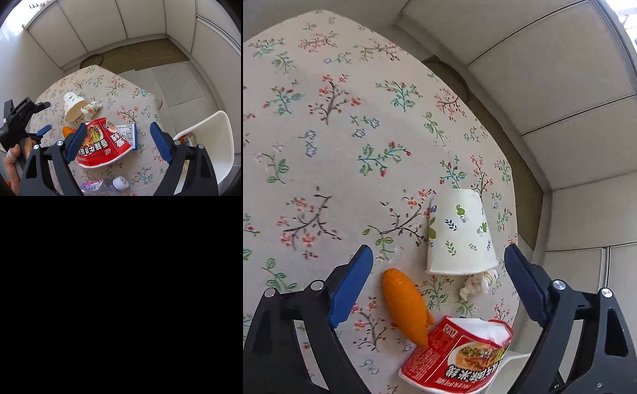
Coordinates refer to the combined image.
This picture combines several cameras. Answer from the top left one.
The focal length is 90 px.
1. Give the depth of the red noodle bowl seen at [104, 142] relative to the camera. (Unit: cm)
I'd say 14.8cm.
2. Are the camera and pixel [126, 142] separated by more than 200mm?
No.
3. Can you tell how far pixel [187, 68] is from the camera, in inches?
Maybe 20.1in.
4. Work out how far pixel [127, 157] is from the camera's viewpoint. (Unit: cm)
Around 17.2cm.
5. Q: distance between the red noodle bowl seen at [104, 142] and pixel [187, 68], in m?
~0.703m
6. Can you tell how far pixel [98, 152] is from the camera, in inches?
Estimated at 5.6in.
